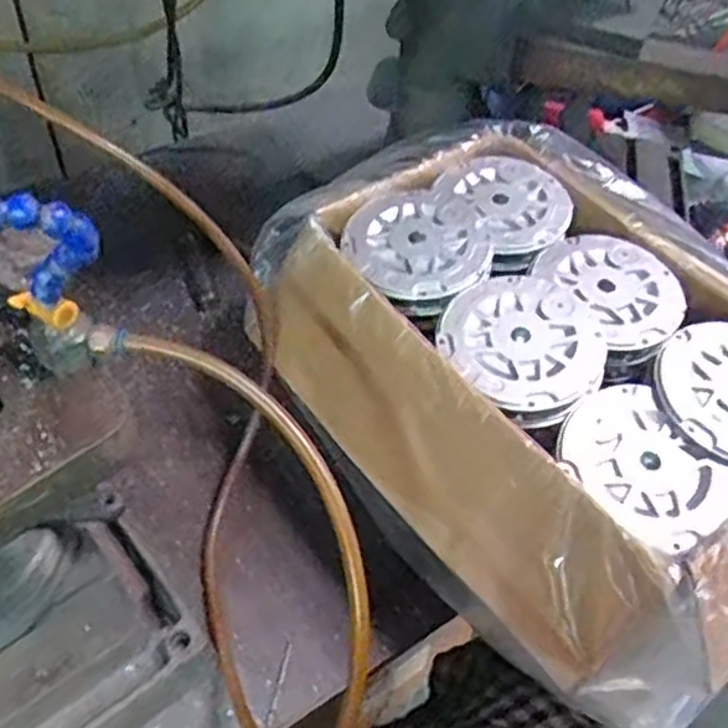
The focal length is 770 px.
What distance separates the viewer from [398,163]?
76.1 centimetres

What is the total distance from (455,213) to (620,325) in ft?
0.61

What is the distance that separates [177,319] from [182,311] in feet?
0.04

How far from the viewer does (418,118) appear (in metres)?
0.98

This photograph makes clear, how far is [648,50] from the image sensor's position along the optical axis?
76.3 cm

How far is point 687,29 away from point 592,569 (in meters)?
0.58

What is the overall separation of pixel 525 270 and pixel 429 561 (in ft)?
0.91

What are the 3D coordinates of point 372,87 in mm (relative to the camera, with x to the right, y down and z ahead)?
(11, -354, 980)

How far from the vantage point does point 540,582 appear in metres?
0.55

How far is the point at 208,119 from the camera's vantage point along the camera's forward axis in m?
1.13

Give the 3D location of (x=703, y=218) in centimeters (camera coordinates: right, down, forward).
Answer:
(48.8, -20.8, 109.1)

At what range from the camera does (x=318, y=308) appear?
70.6 cm

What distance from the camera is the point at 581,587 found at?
53.7cm

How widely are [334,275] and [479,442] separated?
21.1 cm

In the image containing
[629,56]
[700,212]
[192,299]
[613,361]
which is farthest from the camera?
[700,212]

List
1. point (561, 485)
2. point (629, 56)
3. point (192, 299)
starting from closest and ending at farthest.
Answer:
point (561, 485)
point (629, 56)
point (192, 299)

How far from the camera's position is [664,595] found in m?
0.51

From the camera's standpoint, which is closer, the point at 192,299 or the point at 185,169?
the point at 192,299

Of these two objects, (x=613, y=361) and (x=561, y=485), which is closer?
(x=561, y=485)

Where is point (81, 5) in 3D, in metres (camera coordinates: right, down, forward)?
(-0.418, -0.530, 1.144)

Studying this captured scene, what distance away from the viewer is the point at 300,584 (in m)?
0.71

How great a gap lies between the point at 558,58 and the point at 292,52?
2.265ft

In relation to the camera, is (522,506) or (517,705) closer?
(522,506)
